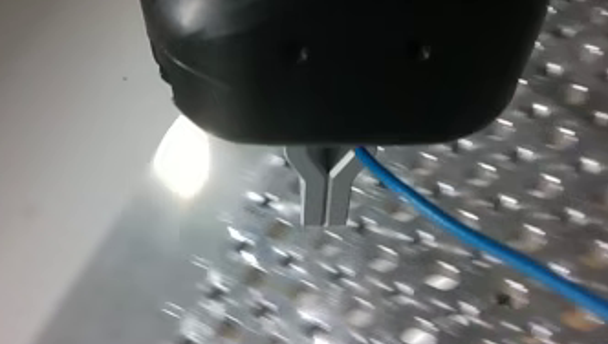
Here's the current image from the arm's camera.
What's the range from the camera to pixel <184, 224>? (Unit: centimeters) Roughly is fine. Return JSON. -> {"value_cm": 22}
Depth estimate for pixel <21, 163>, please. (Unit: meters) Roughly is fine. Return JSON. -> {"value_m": 0.27}
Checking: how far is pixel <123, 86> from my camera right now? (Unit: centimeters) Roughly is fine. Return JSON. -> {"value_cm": 29}
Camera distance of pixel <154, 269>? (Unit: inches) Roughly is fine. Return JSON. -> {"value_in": 8}
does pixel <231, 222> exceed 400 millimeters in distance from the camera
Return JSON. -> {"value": false}
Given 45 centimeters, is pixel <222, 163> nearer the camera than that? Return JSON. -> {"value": true}
